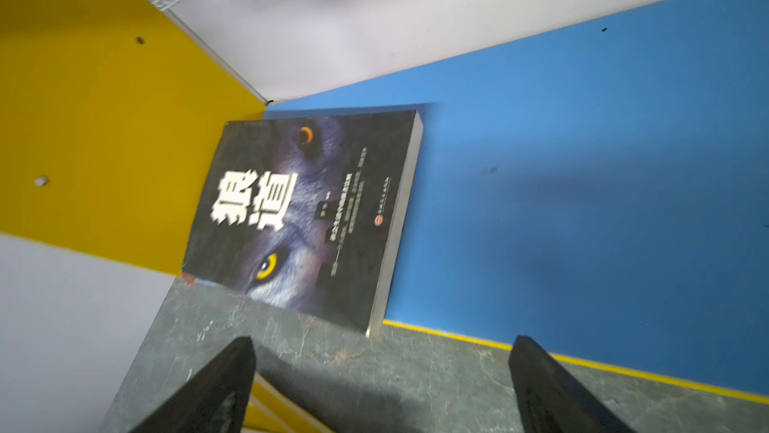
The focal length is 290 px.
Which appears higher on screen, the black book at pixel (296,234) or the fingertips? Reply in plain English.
The black book at pixel (296,234) is higher in the picture.
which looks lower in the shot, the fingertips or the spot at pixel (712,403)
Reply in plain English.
In the shot, the spot at pixel (712,403) appears lower than the fingertips.
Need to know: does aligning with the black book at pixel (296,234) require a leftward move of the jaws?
Yep
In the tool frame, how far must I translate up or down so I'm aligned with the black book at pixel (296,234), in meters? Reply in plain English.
The up/down offset of the black book at pixel (296,234) from the tool axis, in gripper coordinates, is 0.035 meters down.
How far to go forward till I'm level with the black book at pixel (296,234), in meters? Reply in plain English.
Ignoring sideways offset, the black book at pixel (296,234) is ahead of the fingertips along the approach axis by 0.113 meters.
